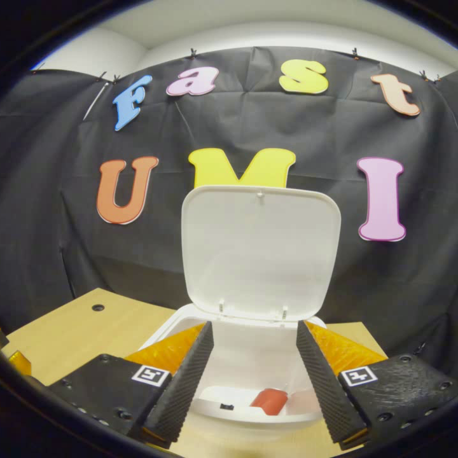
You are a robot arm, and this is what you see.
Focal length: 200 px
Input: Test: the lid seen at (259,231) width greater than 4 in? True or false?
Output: true
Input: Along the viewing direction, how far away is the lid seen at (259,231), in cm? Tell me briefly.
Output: Along the camera's viewing axis, the lid seen at (259,231) is 23.6 cm out.
